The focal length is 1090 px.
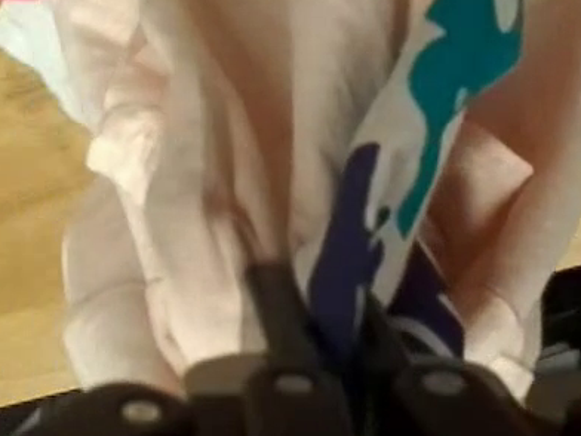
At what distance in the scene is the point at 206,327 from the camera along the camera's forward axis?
7.03 inches

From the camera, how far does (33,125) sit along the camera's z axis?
591mm

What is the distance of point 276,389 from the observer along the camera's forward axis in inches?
5.04

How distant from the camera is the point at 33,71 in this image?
571 millimetres

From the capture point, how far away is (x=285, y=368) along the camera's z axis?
0.437ft
